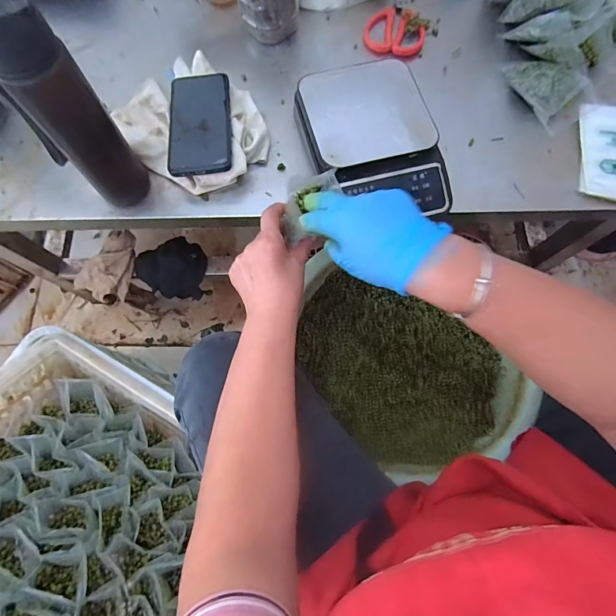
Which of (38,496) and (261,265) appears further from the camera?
(38,496)

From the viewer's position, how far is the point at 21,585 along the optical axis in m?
0.416

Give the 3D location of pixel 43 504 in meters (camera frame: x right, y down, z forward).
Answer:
(-0.355, 0.264, 0.493)

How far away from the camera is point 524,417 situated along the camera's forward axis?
1.651ft

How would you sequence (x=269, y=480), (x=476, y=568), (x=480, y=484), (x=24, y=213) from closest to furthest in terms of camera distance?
(x=476, y=568), (x=269, y=480), (x=480, y=484), (x=24, y=213)

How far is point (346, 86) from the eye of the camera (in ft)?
1.486

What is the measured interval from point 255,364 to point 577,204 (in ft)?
1.483

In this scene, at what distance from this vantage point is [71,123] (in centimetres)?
35.7

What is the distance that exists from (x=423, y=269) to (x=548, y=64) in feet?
1.406

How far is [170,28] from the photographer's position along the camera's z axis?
0.566 meters

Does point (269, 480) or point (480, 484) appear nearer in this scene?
point (269, 480)

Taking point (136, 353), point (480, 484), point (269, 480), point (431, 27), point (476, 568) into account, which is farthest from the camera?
point (136, 353)

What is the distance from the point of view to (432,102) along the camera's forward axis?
51.5cm

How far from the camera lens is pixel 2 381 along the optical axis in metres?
0.522

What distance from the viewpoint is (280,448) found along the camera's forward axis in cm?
31.4

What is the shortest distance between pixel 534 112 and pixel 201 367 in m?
0.531

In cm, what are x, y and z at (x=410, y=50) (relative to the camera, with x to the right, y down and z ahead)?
(15.0, -37.7, 53.8)

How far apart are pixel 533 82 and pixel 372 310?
37.5cm

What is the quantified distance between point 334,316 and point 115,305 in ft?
1.935

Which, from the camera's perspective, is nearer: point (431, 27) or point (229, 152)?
point (229, 152)

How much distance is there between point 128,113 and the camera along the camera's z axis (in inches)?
18.88

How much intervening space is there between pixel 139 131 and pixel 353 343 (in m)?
0.414

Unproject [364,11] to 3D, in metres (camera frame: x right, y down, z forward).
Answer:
(0.089, -0.466, 0.576)
